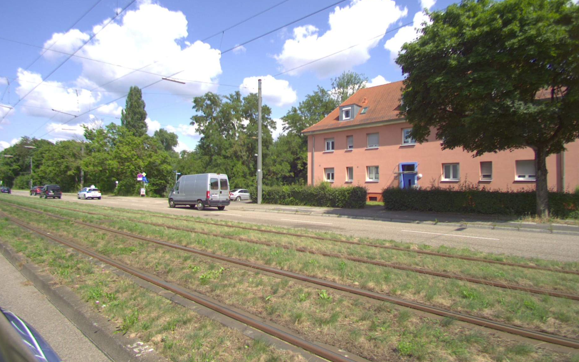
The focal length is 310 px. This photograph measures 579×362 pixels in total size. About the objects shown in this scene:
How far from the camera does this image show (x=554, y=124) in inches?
638

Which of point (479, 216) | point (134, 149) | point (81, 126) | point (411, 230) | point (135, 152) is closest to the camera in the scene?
point (411, 230)

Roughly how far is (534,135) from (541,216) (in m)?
3.44

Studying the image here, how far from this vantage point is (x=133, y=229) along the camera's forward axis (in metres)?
8.97

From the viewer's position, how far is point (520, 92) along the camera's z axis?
40.6 ft

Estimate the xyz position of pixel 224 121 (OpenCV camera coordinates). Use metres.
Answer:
(-10.09, -8.99, 48.39)

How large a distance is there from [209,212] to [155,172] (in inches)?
1295

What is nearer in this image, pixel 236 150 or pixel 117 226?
pixel 117 226

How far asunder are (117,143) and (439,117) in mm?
52165

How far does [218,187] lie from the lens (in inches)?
794

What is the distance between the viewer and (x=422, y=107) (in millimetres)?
15550

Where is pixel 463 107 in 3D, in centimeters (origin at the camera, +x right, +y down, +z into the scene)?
(987, -407, 1806)

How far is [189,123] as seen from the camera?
52.9 metres

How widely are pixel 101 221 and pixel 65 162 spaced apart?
2568 inches

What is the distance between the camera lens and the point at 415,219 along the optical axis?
1505cm

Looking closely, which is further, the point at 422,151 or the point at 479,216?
the point at 422,151

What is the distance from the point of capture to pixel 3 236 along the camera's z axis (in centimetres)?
778

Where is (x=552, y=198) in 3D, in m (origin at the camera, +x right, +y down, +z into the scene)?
(12.19, 0.81, 14.94)

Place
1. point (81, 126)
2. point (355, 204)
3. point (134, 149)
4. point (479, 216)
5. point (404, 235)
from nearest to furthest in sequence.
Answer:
point (404, 235) < point (479, 216) < point (355, 204) < point (134, 149) < point (81, 126)

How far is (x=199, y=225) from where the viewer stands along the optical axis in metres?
10.1

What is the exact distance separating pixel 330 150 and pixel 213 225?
73.2 ft

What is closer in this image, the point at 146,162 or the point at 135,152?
the point at 146,162

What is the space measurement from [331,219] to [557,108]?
975 centimetres
